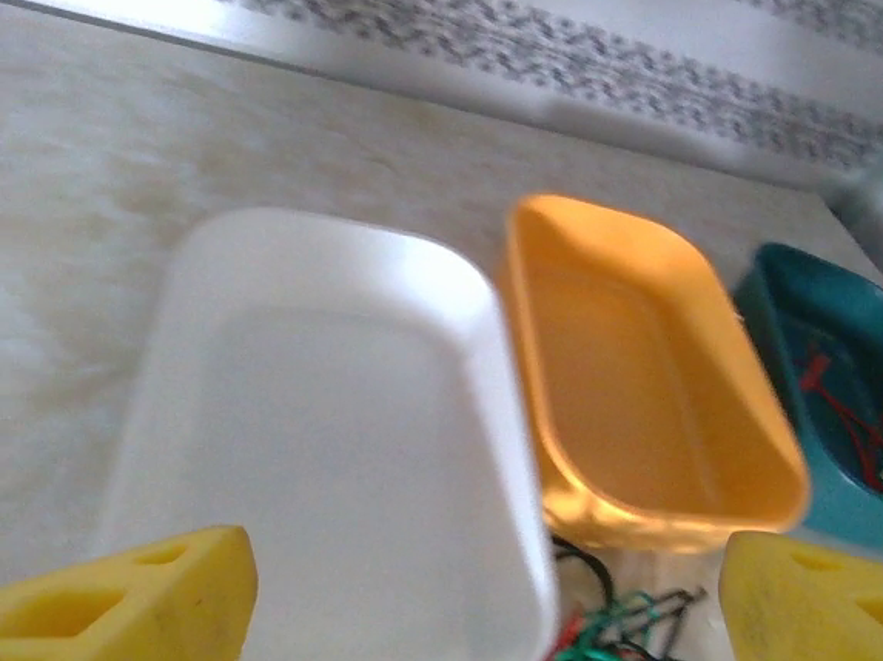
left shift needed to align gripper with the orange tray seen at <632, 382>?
no
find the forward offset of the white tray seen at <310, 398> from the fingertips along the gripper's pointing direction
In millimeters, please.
roughly 210 millimeters
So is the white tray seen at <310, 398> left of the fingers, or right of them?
left
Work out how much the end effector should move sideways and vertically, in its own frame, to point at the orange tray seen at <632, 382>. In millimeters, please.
102 millimeters to the right and 142 millimeters down
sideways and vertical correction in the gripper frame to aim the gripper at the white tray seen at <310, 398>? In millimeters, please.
95 millimeters to the left and 100 millimeters down
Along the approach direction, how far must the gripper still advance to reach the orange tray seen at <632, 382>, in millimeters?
roughly 300 millimeters
